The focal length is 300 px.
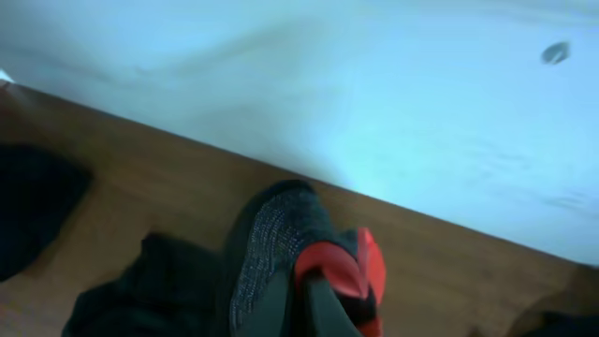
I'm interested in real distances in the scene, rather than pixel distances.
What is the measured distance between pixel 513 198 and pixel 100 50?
680 millimetres

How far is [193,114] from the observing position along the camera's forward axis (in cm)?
56.0

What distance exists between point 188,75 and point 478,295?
558mm

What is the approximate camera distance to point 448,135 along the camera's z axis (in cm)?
36.8

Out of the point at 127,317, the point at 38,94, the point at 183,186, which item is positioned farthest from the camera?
the point at 38,94

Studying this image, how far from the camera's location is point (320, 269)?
0.284ft

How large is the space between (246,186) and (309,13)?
1.141 ft

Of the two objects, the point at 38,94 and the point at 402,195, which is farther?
the point at 38,94

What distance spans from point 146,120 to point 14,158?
0.753 feet

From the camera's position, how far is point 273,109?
45.7cm

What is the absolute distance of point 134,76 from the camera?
1.747ft

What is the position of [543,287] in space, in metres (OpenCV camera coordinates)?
(0.377, 0.183, 0.459)

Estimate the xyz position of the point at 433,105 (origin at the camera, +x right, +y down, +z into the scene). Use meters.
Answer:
(0.155, -0.071, 0.342)

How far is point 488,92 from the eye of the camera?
30.3 centimetres

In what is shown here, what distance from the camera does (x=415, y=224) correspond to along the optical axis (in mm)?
523

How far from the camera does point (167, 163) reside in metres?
0.617

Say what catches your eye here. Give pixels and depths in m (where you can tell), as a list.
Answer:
- speckled grey waistband (272, 253)
- pale wall (374, 94): 0.361 m

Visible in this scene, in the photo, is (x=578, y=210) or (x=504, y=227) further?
(x=504, y=227)
